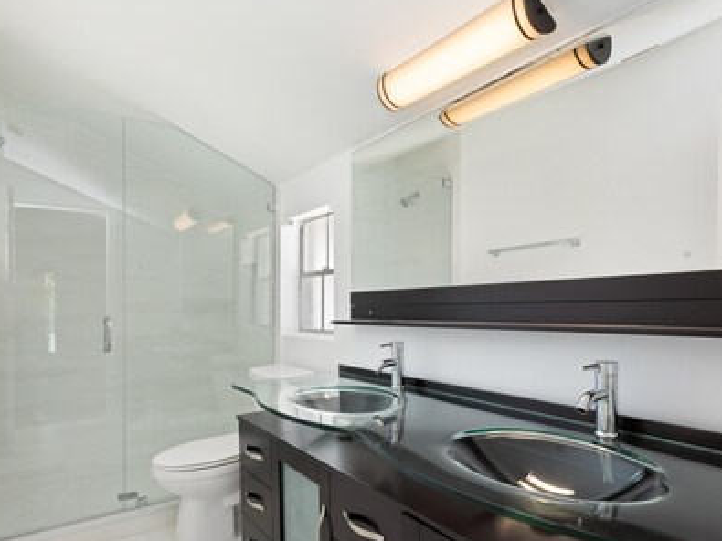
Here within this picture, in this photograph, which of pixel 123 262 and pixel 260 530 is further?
pixel 123 262

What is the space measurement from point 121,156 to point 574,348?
2577mm

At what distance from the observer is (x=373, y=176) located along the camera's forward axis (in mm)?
2182

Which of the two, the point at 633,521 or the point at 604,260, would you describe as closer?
the point at 633,521

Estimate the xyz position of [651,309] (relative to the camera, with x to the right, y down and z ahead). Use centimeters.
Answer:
(73, 10, 115)

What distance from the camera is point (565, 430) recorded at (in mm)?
1267

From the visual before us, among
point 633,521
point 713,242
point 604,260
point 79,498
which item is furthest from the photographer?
point 79,498

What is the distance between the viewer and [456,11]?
1461 millimetres

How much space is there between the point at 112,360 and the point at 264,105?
164 centimetres

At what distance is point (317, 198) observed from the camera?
2.62 metres

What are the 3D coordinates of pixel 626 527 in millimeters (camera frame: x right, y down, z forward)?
(437, 424, 719)

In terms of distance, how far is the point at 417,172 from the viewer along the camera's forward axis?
1945 mm

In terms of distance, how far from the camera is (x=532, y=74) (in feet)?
4.81

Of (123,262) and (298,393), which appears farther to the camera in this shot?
(123,262)

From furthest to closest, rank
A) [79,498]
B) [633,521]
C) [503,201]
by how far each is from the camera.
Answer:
[79,498]
[503,201]
[633,521]

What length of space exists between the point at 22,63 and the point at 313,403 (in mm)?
2338

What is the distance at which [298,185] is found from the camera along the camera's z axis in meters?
2.80

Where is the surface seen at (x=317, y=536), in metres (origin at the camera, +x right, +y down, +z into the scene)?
(-0.14, 0.88, 1.46)

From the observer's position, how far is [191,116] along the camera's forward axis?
2.61 m

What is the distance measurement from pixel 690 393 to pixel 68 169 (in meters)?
2.92

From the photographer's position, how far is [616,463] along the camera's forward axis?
3.50 feet

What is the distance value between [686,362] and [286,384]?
154 centimetres

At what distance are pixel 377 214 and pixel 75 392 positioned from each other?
1.91 m
